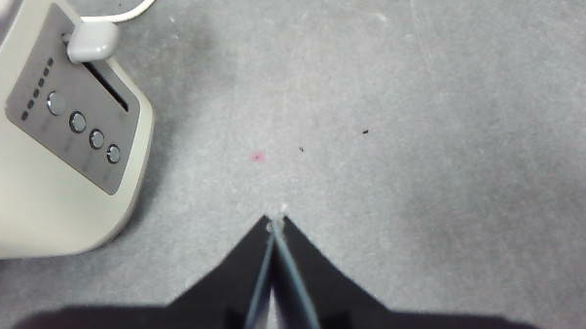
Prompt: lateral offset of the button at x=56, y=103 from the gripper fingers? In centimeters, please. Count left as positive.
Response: 13.1

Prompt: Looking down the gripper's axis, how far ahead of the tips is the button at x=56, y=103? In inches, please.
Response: 5.2

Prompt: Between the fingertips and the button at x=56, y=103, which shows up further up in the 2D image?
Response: the button at x=56, y=103

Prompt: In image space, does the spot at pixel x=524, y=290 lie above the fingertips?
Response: no

